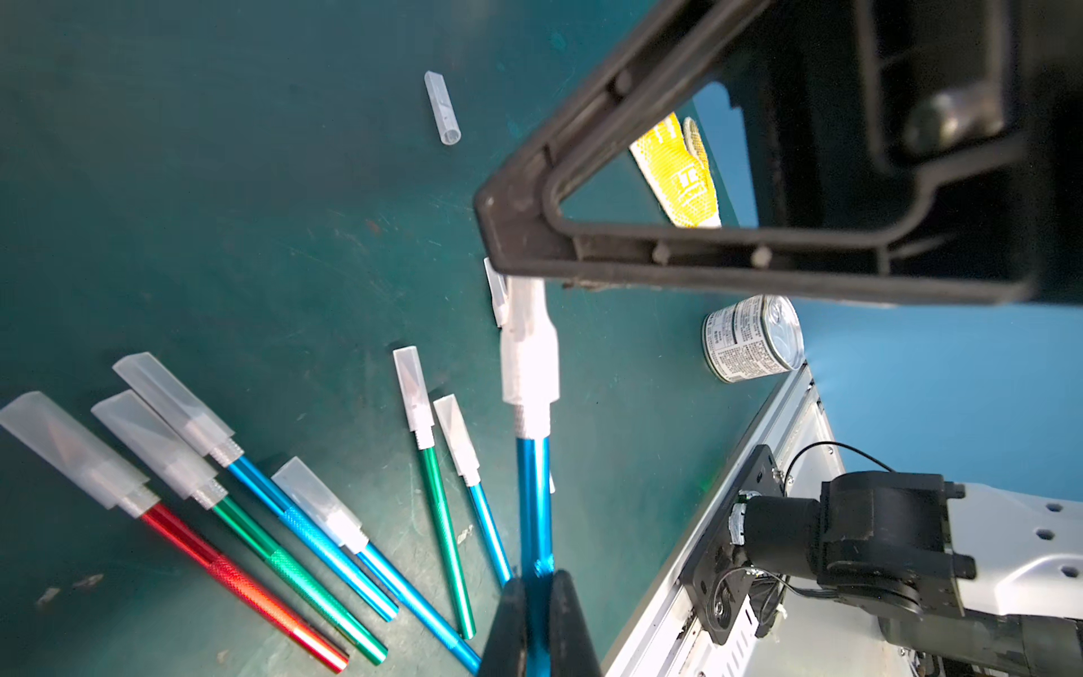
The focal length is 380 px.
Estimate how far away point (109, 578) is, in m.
0.126
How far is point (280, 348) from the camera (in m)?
0.165
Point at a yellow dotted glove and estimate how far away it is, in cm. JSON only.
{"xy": [671, 153], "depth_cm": 37.4}
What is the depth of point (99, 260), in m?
0.136
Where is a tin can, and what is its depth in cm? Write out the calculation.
Position in the image: (753, 344)
Endpoints: (703, 347), (800, 327)
Size in the image = sqrt((800 - 703)^2 + (347 - 327)^2) = 99 px
Real size ≈ 9.0 cm
Depth = focal length * real size / size in the image = 380 * 9.0 / 99 = 34.5 cm
